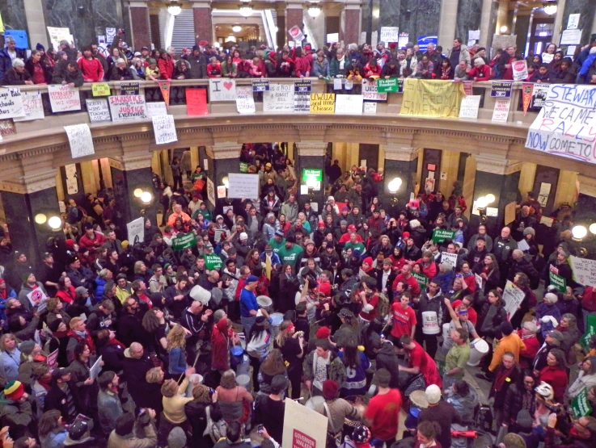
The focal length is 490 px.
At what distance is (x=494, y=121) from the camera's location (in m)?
13.5

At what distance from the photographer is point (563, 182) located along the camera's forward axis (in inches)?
676

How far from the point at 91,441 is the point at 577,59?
1275cm

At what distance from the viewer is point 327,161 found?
71.8 feet

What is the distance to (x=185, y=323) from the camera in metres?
8.05

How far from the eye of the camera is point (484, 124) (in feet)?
45.2

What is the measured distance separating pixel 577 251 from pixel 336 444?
9.04 m

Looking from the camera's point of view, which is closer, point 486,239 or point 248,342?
point 248,342

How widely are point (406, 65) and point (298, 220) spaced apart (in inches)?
254

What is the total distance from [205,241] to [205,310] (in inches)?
131

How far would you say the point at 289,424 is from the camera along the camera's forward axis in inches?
221

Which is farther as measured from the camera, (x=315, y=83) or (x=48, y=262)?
(x=315, y=83)

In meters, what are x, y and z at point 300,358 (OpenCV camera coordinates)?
(0.04, 2.05, 7.50)

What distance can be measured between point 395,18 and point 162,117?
10.2m

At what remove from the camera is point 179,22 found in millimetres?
25984

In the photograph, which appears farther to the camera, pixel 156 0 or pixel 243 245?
pixel 156 0

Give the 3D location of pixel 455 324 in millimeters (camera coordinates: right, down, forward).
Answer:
(2555, 1625, 7996)

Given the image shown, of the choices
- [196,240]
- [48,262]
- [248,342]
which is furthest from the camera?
[196,240]

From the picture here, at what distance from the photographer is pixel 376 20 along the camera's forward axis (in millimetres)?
20109

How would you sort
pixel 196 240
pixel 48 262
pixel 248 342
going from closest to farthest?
pixel 248 342 → pixel 48 262 → pixel 196 240

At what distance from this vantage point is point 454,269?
10773 mm

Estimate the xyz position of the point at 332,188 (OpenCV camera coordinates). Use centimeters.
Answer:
(130, -133, 1839)

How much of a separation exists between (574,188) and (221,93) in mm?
12296
